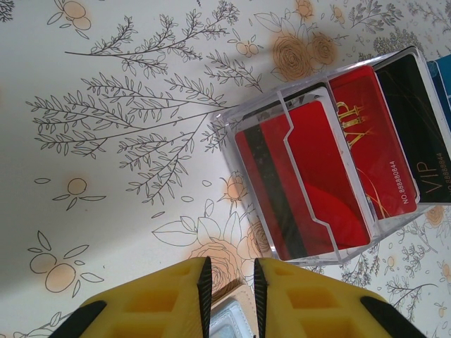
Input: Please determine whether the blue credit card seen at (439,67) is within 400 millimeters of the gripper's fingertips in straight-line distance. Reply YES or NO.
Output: YES
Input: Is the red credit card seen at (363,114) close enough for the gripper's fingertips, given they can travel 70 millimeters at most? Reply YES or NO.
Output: NO
